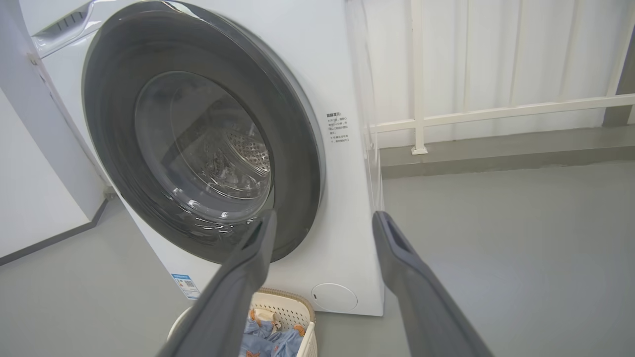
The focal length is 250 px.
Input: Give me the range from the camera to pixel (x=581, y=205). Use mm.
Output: About 738 mm.
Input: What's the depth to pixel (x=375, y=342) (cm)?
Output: Around 51.9 cm.
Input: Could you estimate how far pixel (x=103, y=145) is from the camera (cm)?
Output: It's roughly 46.3 cm from the lens.
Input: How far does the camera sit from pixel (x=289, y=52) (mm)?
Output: I'd say 332 mm.
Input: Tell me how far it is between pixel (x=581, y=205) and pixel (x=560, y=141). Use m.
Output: The distance is about 0.417 m.
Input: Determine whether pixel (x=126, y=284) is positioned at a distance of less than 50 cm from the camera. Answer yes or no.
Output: no
